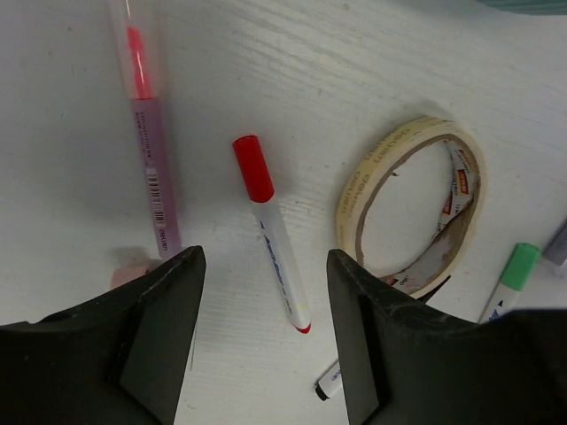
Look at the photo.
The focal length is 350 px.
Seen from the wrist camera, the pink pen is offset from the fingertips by 0.051 metres to the left.
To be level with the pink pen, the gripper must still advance 0.063 metres.
